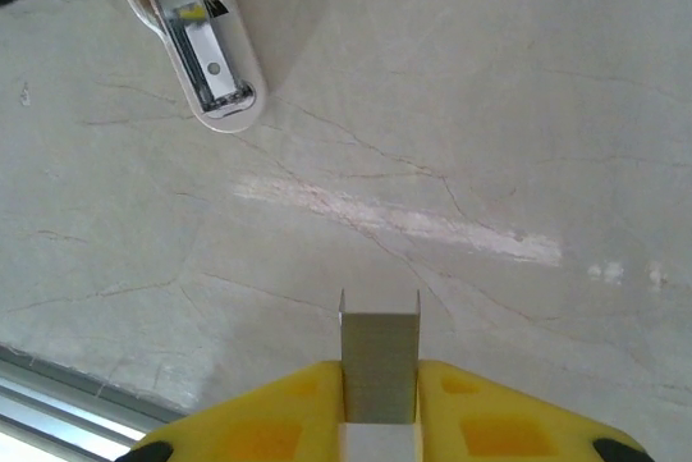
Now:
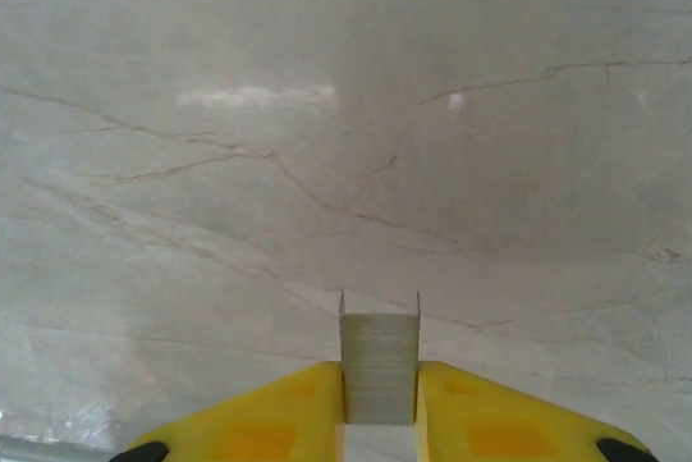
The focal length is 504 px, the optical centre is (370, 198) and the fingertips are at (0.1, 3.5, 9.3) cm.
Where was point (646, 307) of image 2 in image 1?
[644, 320]
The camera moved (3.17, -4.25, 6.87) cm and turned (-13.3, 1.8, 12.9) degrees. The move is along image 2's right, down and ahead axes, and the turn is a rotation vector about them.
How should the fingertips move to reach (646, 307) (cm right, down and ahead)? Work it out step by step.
Same point in image 1: (644, 320)
Lens distortion: small
Without the rotation = (644, 320) rotated by (13.3, -1.8, -12.9) degrees = (627, 141)
Disparity in y = 141 − 307 = -166 px
Pixels from centre = 141 − 198 = -57 px
Depth = (focal length × move down − pixels from centre × move ahead) / disparity = (504 × (-4.25) − (-57) × 6.87) / (-166) = (-2142 − (-391.59)) / (-166) = -1750.41 / (-166) = 10.5 cm
Right of the camera = (x − centre x) × depth / focal length = (646 − 370) × 10.5 / 504 = 5.8 cm
Down from the camera = (y − centre y) × depth / focal length = (307 − 198) × 10.5 / 504 = 2.3 cm
From the fingertips = (right, down, depth) − fingertips = (5.8, 2.3, 10.5) − (0.1, 3.5, 9.3) = (5.7, -1.2, 1.2) cm
Between the fingers? no
